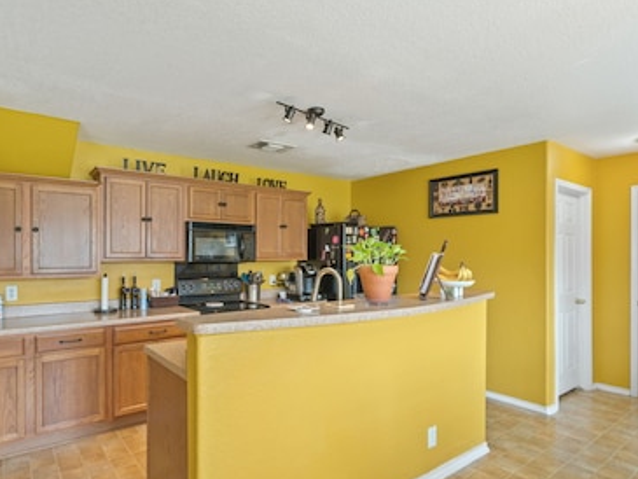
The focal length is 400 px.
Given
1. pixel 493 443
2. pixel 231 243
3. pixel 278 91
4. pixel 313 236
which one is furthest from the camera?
pixel 313 236

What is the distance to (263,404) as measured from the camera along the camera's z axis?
1761mm

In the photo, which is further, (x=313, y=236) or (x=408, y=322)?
(x=313, y=236)

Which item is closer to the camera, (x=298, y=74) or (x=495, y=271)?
(x=298, y=74)

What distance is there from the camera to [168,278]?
409 cm

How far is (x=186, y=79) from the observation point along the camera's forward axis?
242 centimetres

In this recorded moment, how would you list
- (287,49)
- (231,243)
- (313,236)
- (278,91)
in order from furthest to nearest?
1. (313,236)
2. (231,243)
3. (278,91)
4. (287,49)

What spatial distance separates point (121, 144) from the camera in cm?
374

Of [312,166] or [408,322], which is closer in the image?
[408,322]

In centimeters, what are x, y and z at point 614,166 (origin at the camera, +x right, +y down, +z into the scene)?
(307, -76, 470)

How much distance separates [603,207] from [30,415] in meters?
5.78

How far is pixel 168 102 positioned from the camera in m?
2.76

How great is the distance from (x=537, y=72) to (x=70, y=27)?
2525mm

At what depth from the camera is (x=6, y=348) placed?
8.63ft

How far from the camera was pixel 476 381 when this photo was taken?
306cm

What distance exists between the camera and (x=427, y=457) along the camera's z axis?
2619 mm

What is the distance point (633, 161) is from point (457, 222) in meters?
1.80

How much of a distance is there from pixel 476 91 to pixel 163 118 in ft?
7.38

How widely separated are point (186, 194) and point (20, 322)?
1822 mm

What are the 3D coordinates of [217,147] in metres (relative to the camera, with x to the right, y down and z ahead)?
(-1.04, -0.91, 3.95)

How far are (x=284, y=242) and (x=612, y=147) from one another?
3.44 meters

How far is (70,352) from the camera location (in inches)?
115

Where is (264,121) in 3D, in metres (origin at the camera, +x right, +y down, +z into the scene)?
(-0.47, -0.95, 3.27)
